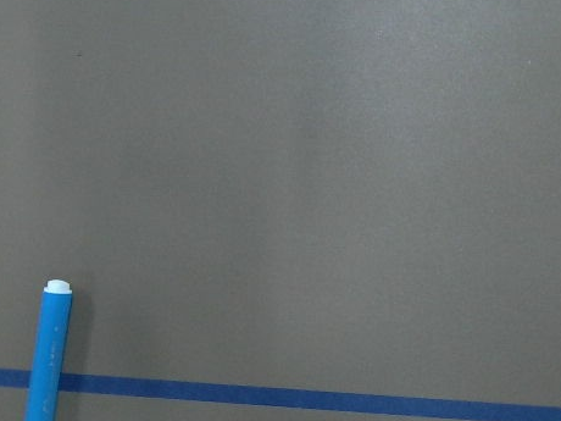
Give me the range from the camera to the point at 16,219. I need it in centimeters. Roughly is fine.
roughly 32 cm
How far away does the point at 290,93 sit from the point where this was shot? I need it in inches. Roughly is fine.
roughly 13 in
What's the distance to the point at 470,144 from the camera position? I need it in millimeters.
roughly 315 mm
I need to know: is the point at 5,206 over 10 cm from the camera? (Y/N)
Y
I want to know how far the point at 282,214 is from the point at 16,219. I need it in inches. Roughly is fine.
roughly 6 in
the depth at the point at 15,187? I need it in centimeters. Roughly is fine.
roughly 32 cm
